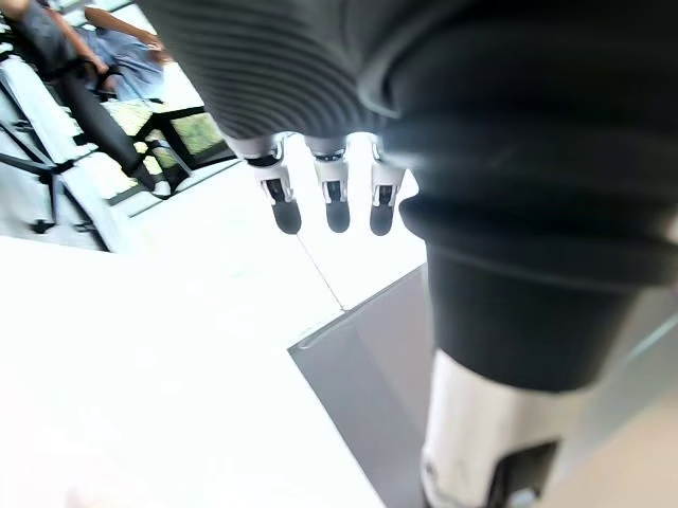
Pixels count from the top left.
(1) Is distance camera to the point at (228, 28) smaller than 3 cm? Write 1 for yes and 0 for no.
Solution: 0
(2) How far away does the point at (280, 42) sit from the point where this was shot, in cm?
Solution: 7.1 cm
(3) Find the distance between the point at (228, 28) and the point at (431, 218). Report lengths in cm.
Solution: 6.1 cm
(4) Quick one: depth of the point at (538, 479), in cm?
Solution: 8.3 cm
(5) Depth of the point at (431, 218) from the viewer, in cm?
Solution: 7.1 cm
